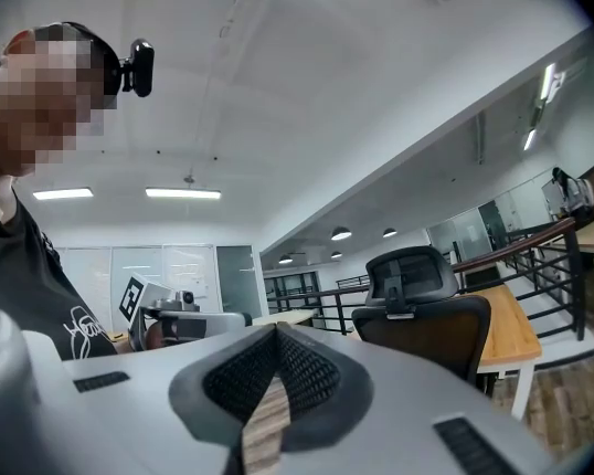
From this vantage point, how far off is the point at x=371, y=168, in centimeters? approximately 195.2 centimeters
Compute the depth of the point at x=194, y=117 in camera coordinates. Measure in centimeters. approximately 191.8 centimeters
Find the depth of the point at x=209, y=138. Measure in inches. approximately 91.6 inches
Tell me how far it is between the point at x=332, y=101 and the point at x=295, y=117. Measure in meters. approximately 0.631 meters
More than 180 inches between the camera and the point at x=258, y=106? no
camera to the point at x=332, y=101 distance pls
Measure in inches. approximately 82.7 inches
